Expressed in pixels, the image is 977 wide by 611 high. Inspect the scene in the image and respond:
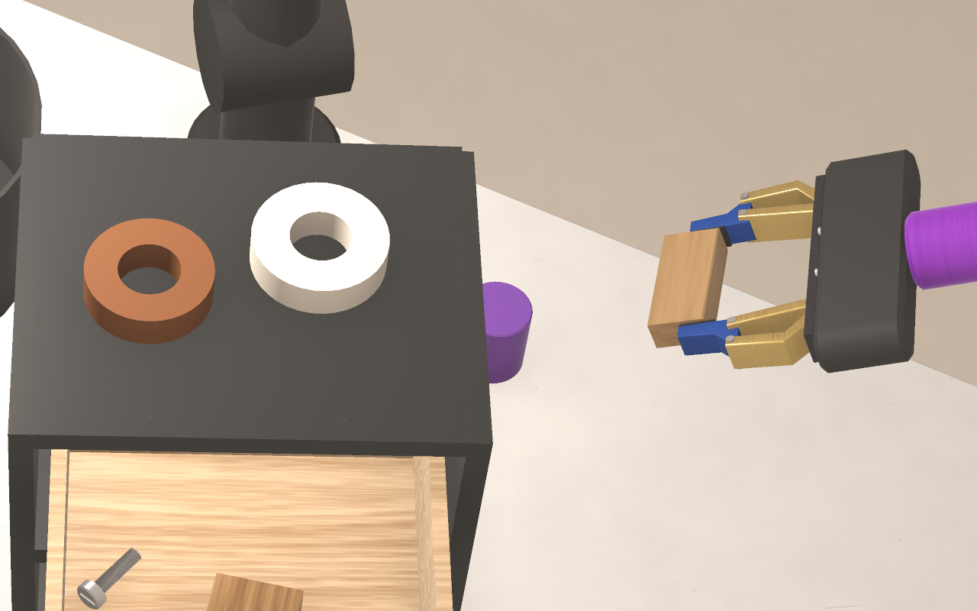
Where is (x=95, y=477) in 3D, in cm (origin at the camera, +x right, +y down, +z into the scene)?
(-20.6, 9.0, 161.2)

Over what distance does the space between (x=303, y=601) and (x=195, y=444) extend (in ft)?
0.380

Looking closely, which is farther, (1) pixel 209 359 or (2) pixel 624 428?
(2) pixel 624 428

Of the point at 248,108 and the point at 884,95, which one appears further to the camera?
the point at 884,95

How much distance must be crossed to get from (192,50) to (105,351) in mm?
1372

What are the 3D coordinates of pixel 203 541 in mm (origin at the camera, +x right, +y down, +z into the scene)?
(-148, 123, 1595)

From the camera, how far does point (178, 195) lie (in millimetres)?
1604

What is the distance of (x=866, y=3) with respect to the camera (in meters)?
3.016

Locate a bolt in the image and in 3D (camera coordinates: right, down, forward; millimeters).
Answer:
[106, 580], at (-194, 140, 1562)

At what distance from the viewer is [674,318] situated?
173.8 centimetres

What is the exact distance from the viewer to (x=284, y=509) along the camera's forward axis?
5.291 feet

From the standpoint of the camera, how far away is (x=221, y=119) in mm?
1847

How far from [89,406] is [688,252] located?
41.3cm

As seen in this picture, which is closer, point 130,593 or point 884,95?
point 130,593

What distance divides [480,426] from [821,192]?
0.332m

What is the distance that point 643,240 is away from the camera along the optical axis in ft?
9.193

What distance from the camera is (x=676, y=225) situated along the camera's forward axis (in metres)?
2.817

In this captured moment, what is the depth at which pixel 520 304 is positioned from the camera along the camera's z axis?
5.915 ft
